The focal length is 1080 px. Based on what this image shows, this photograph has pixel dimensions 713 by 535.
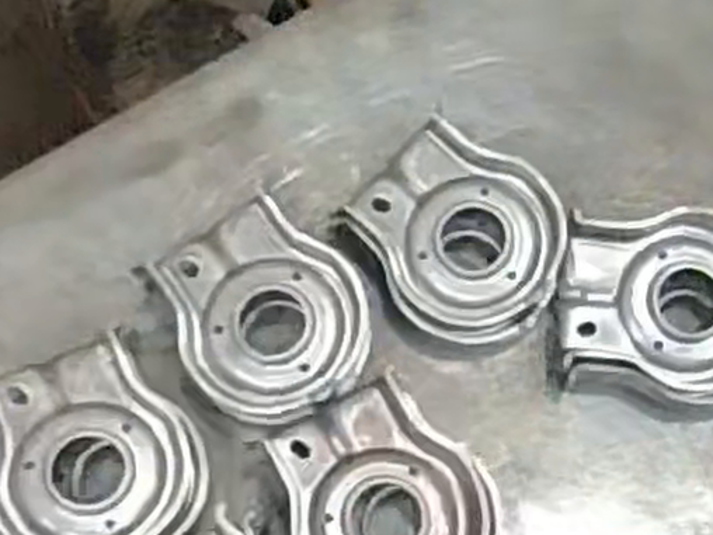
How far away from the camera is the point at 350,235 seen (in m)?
0.659

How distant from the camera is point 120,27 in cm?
145.5

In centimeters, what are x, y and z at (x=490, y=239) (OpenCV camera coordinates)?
(8.1, -1.6, 64.0)

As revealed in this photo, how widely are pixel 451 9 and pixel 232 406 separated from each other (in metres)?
0.309

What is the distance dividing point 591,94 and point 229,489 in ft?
1.106

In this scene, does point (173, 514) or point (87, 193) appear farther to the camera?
point (87, 193)

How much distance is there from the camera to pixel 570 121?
2.267 ft

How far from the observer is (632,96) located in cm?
69.3

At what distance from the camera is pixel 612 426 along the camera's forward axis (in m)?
0.611

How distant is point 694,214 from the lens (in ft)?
2.004

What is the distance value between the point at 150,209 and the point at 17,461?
17.8cm

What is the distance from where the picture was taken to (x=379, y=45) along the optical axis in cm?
72.6

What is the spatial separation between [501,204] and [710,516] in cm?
21.7

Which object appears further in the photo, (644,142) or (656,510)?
(644,142)

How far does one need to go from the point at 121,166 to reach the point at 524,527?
330 millimetres

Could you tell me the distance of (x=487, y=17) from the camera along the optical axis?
72.2 cm

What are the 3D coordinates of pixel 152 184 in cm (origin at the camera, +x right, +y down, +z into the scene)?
(-12.5, -5.0, 69.0)

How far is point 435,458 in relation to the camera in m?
0.579

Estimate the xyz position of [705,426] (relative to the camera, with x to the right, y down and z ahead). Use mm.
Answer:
(204, 92, 608)

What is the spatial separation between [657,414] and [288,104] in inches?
12.08

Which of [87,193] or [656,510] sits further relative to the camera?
[87,193]
